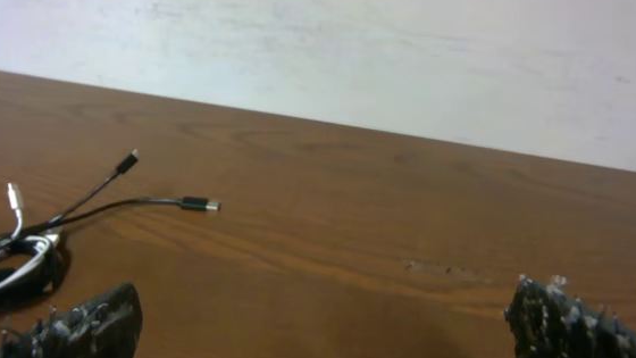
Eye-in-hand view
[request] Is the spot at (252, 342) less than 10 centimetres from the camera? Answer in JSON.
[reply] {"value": false}
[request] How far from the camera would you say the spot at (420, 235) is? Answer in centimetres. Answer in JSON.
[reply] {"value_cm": 38.7}
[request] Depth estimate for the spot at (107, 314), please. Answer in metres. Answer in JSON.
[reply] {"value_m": 0.079}
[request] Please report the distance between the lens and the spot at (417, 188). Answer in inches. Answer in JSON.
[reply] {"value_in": 18.5}
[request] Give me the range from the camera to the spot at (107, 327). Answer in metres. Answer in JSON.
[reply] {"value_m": 0.079}
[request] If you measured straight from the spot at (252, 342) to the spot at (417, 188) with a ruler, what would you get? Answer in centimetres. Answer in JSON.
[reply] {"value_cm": 28.9}
